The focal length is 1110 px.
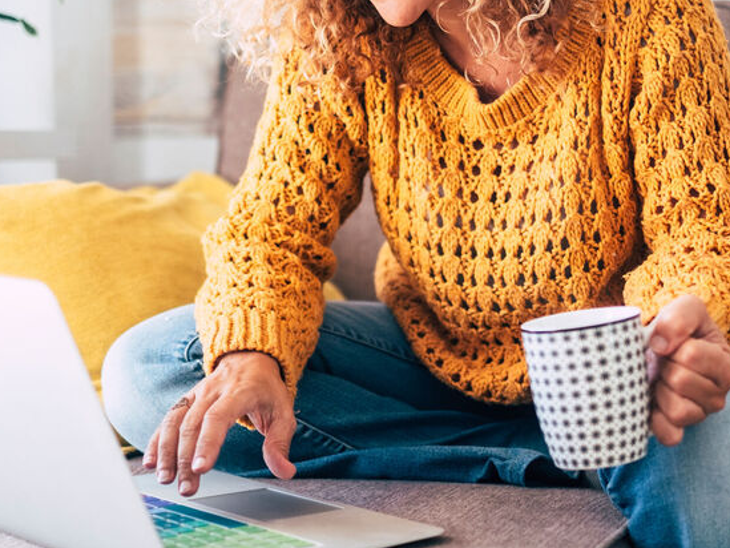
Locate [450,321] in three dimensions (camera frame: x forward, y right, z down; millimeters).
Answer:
(1206, 93, 52)

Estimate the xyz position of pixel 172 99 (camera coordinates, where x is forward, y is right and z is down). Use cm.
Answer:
(221, -38, -35)

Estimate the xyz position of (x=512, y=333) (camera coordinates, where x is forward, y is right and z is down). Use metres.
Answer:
(1.17, 0.16, 0.06)

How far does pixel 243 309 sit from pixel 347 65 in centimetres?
32

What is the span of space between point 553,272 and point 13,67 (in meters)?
1.28

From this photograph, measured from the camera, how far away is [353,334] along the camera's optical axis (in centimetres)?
124

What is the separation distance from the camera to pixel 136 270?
54.9 inches

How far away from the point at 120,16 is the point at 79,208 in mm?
887

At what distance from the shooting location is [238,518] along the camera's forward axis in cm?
88

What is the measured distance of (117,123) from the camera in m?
2.21

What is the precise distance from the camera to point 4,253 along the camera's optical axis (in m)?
1.32

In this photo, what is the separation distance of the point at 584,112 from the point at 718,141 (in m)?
0.14

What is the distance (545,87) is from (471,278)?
21 cm

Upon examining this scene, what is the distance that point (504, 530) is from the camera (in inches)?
34.4

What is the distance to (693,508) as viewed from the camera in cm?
86

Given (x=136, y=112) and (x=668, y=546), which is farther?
(x=136, y=112)

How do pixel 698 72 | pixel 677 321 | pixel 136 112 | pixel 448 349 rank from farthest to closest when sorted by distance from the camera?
pixel 136 112, pixel 448 349, pixel 698 72, pixel 677 321

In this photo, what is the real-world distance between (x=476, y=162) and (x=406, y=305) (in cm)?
22

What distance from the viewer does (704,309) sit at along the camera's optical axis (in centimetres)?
81

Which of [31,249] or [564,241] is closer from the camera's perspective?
[564,241]

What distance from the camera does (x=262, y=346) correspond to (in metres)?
1.03

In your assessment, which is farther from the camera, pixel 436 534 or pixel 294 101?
pixel 294 101

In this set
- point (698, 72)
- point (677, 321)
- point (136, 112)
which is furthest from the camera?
point (136, 112)
